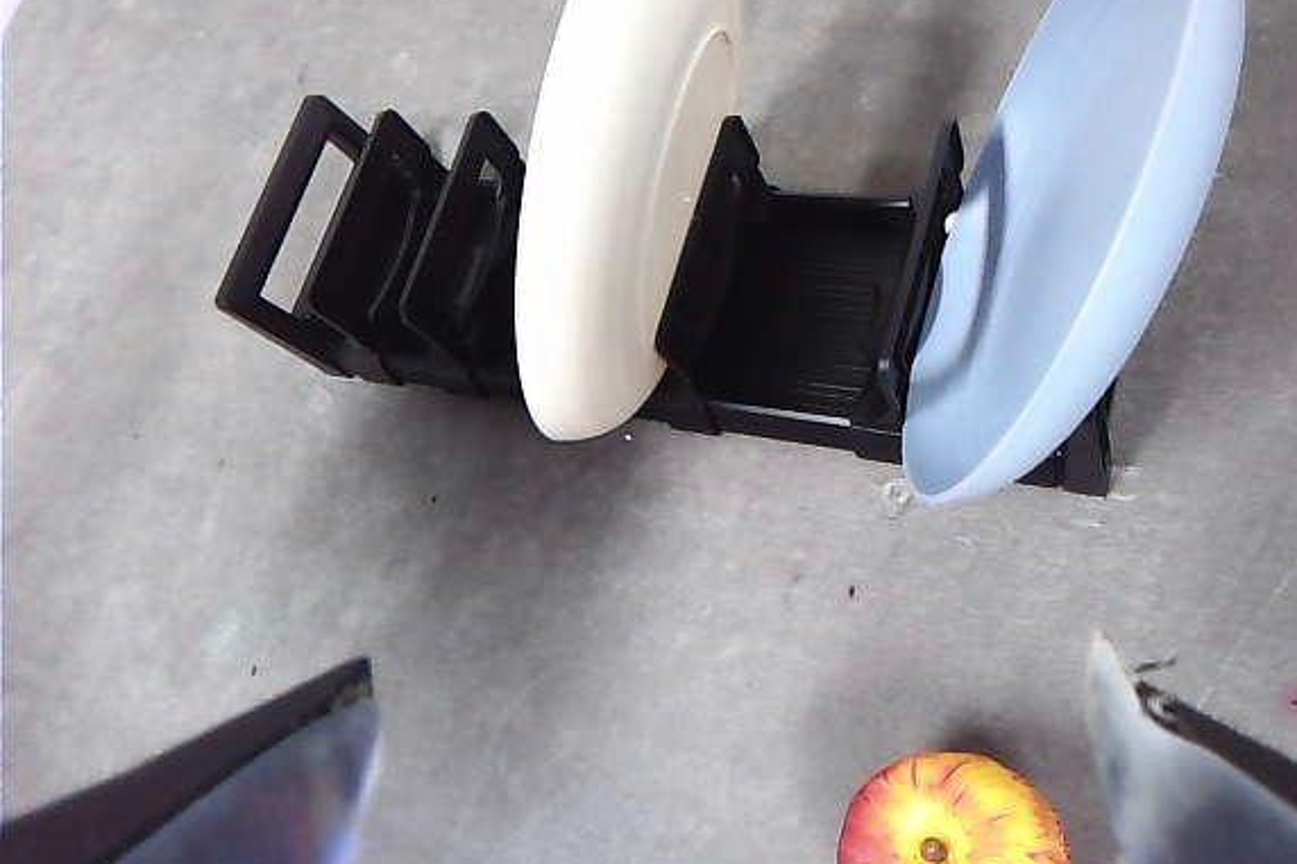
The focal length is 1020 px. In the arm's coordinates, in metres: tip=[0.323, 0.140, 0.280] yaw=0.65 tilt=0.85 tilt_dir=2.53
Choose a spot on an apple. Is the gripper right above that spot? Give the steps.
Apple: at (955, 851)
Spot straight below the gripper: (957, 840)
Error right in the picture ≈ -0.001 m
Error up in the picture ≈ -0.003 m
Picture right, in the arm's axes = (cos(yaw), sin(yaw)) = (cos(0.65), sin(0.65)) = (0.796, 0.605)
Picture up, in the arm's axes = (-sin(yaw), cos(yaw)) = (-0.605, 0.796)
Move = error right × picture right + error up × picture up = -0.001 × (0.796, 0.605) + (-0.003) × (-0.605, 0.796) = (0.001, -0.003) m
Goal = tip + move = (0.323, 0.140) + (0.001, -0.003) = (0.324, 0.137) m
Length of the move = √(0.001² + (-0.003)²) = 0.003 m
Lined up (within 0.02 m)? 0.003 < 0.02, so yes
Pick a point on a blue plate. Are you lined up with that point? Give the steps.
Blue plate: at (1146, 87)
Spot straight below the gripper: (957, 840)
Error right in the picture ≈ 0.075 m
Error up in the picture ≈ 0.170 m
Picture right, in the arm's axes = (cos(yaw), sin(yaw)) = (cos(0.65), sin(0.65)) = (0.796, 0.605)
Picture up, in the arm's axes = (-sin(yaw), cos(yaw)) = (-0.605, 0.796)
Move = error right × picture right + error up × picture up = 0.075 × (0.796, 0.605) + 0.170 × (-0.605, 0.796) = (-0.043, 0.181) m
Goal = tip + move = (0.323, 0.140) + (-0.043, 0.181) = (0.280, 0.321) m
Length of the move = √((-0.043)² + 0.181²) = 0.186 m
Lined up (within 0.02 m)? 0.186 ≥ 0.02, so no
